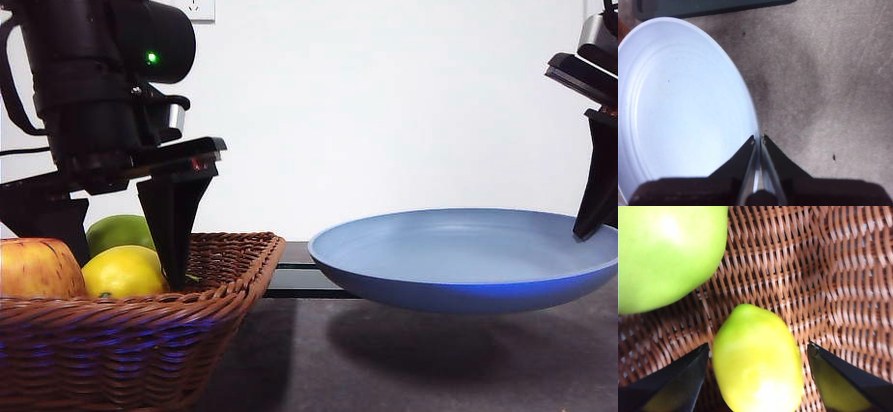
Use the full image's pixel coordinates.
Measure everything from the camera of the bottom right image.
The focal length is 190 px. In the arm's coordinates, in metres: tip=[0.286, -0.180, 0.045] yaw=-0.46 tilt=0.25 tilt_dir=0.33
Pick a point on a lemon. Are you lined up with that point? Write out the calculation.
Lemon: pixel (758, 364)
Going straight down, the gripper lands at: (758, 348)
Error right in the image ≈ -0.004 m
Error up in the image ≈ 0.000 m
Image right, in the arm's axes = (cos(yaw), sin(yaw)) = (cos(-0.46), sin(-0.46)) = (0.896, -0.444)
Image up, in the arm's axes = (-sin(yaw), cos(yaw)) = (0.444, 0.896)
Move = error right · image right + error up · image up = -0.004 · (0.896, -0.444) + 0.000 · (0.444, 0.896) = (-0.004, 0.002) m
Target = tip + move = (0.286, -0.180) + (-0.004, 0.002) = (0.282, -0.178) m
Distance to move = √((-0.004)² + 0.002²) = 0.004 m
Lined up (within 0.02 m)? 0.004 < 0.02, so yes
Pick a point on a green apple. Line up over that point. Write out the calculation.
Green apple: pixel (665, 253)
Going straight down, the gripper lands at: (758, 348)
Error right in the image ≈ -0.043 m
Error up in the image ≈ 0.058 m
Image right, in the arm's axes = (cos(yaw), sin(yaw)) = (cos(-0.46), sin(-0.46)) = (0.896, -0.444)
Image up, in the arm's axes = (-sin(yaw), cos(yaw)) = (0.444, 0.896)
Move = error right · image right + error up · image up = -0.043 · (0.896, -0.444) + 0.058 · (0.444, 0.896) = (-0.013, 0.071) m
Target = tip + move = (0.286, -0.180) + (-0.013, 0.071) = (0.273, -0.109) m
Distance to move = √((-0.013)² + 0.071²) = 0.072 m
Lined up to begin with (within 0.02 m)? 0.072 ≥ 0.02, so no
